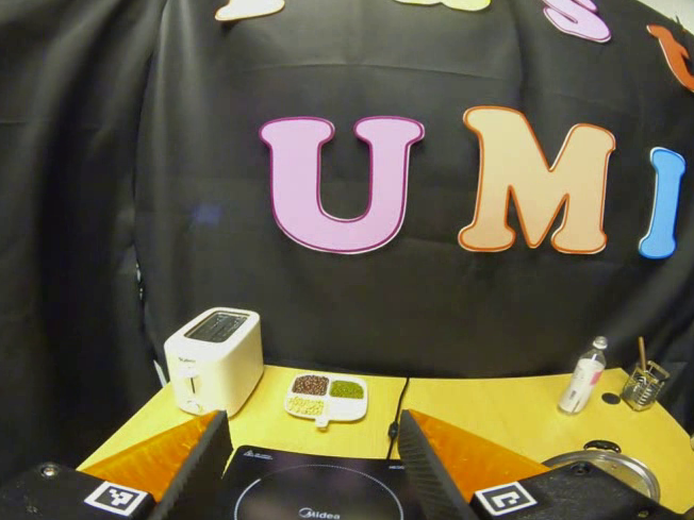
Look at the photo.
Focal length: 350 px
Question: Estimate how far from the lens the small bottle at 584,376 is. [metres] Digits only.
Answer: 0.503

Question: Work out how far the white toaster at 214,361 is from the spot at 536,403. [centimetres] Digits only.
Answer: 66.7

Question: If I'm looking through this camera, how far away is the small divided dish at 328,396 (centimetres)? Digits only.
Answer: 60.0

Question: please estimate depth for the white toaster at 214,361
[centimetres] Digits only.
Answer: 47.2

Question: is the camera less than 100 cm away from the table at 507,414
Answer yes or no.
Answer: yes

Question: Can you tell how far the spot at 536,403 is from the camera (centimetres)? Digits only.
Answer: 60.6

